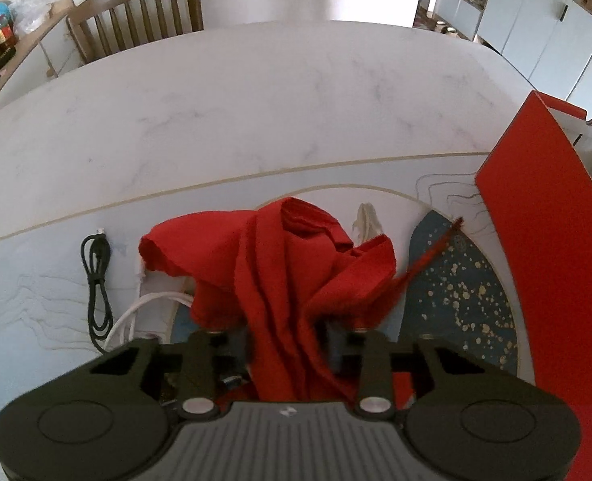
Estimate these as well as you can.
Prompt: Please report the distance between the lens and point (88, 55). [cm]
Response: 70.0

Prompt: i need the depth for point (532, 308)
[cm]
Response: 16.9

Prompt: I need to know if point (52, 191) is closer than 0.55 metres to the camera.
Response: Yes.

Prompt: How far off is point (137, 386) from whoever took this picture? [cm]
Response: 6.2

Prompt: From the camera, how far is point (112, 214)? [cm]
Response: 21.5

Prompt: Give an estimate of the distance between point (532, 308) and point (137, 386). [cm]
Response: 24.2

